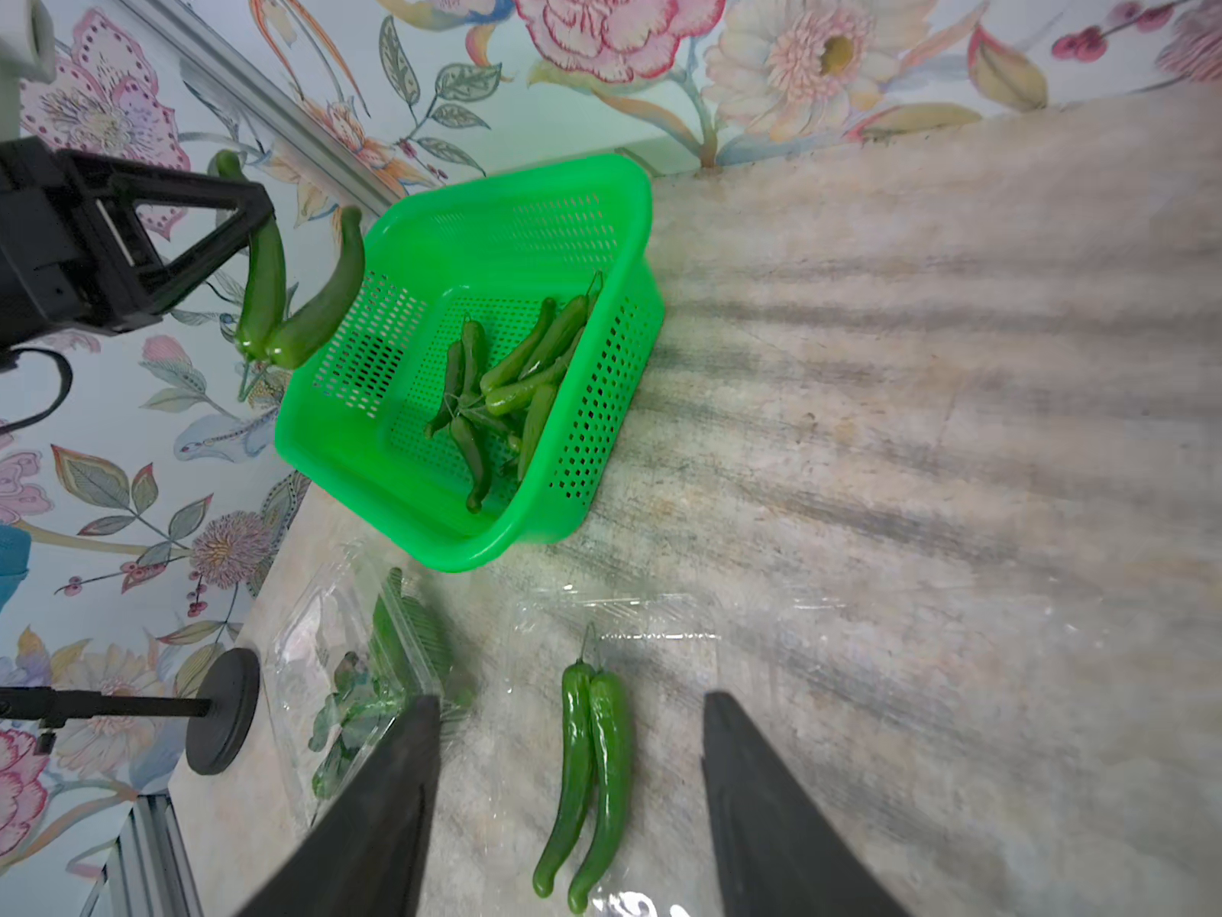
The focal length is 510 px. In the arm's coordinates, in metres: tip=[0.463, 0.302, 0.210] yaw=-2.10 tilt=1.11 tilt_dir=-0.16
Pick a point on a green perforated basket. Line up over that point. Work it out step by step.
Green perforated basket: at (473, 556)
Spot straight below the gripper: (824, 750)
Gap right in the picture ≈ -0.135 m
Gap up in the picture ≈ 0.082 m
Picture right, in the arm's axes = (cos(yaw), sin(yaw)) = (cos(-2.10), sin(-2.10)) = (-0.505, -0.863)
Picture up, in the arm's axes = (-sin(yaw), cos(yaw)) = (0.863, -0.505)
Move = gap right * picture right + gap up * picture up = -0.135 * (-0.505, -0.863) + 0.082 * (0.863, -0.505) = (0.139, 0.075) m
Target = tip + move = (0.463, 0.302) + (0.139, 0.075) = (0.602, 0.377) m
Distance to move = sqrt(0.139^2 + 0.075^2) = 0.158 m
Lined up already (within 0.02 m)? 0.158 >= 0.02, so no
